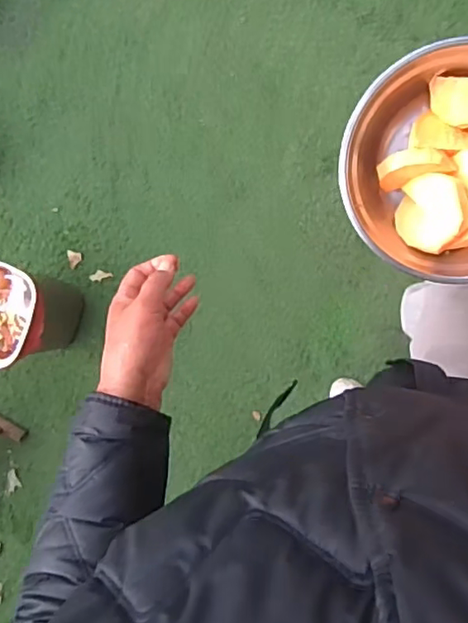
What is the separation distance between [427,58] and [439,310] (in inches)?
18.18

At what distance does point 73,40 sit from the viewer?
1584 millimetres

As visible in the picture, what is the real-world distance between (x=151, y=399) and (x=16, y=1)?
1550 millimetres

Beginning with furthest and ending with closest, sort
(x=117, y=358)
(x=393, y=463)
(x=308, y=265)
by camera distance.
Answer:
(x=308, y=265) > (x=117, y=358) > (x=393, y=463)

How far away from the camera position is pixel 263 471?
31.3 centimetres

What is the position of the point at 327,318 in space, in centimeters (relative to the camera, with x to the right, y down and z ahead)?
(23.5, 1.6, 143.0)

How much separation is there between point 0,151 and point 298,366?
3.364ft

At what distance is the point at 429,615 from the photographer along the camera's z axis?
19.8 centimetres

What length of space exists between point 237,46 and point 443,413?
4.517 feet

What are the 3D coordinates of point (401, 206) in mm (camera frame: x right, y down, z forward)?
(173, -109, 580)

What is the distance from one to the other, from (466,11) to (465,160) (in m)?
1.071

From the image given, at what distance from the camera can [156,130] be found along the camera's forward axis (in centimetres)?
154.0

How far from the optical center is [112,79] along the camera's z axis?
1559mm

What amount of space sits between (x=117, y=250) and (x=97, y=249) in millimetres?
53

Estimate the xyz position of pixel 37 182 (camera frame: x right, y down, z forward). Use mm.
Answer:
(-546, -364, 1607)

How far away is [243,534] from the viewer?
0.881 feet

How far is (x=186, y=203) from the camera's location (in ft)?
4.992

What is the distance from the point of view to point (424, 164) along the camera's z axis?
528 mm

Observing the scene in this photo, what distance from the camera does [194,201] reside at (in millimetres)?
1515

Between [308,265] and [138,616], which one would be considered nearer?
[138,616]

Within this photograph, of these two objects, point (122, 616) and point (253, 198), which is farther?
point (253, 198)

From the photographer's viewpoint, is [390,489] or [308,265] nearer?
[390,489]

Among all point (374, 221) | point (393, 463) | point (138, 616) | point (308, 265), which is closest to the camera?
point (138, 616)
